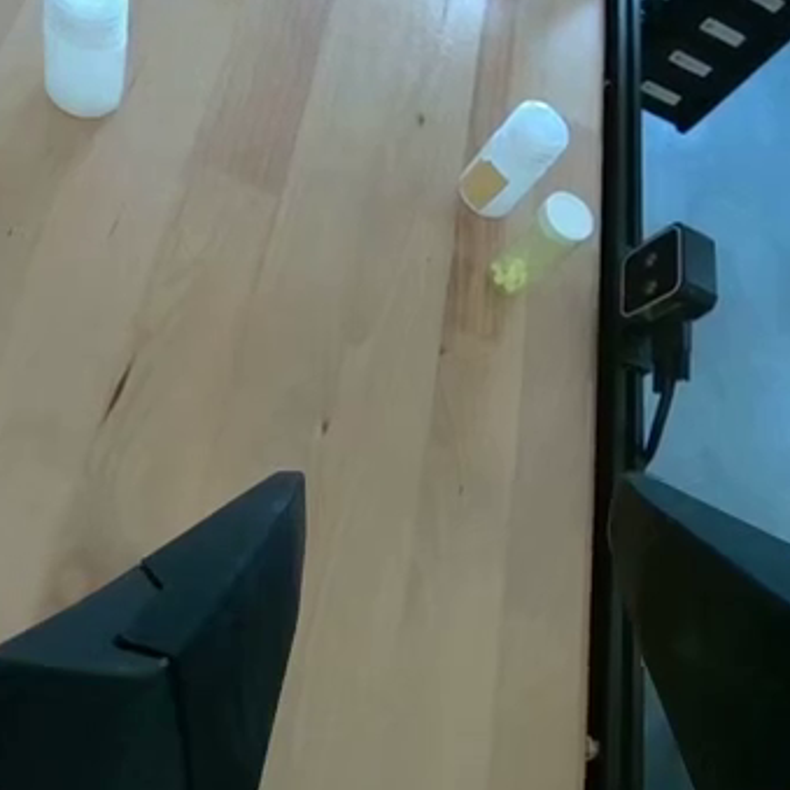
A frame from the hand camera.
Q1. If you're looking at the white bottle at (x=87, y=3) in the image and want to look at the small whitish bottle at (x=527, y=143) next, which way do you shift your gaze, left or right?
A1. Right.

Q2. Which direction of camera yaw, right or left, would take the white bottle at (x=87, y=3) farther from the middle of the image?
A2. Right.

Q3. If I add a logo on one half, which half makes it overlap the small whitish bottle at (x=527, y=143), left or right?
A3. Right.

Q4. If the photo is trimmed a little at a time from the top, which of the small whitish bottle at (x=527, y=143) or the white bottle at (x=87, y=3) gets cut off first?
A4. The white bottle.

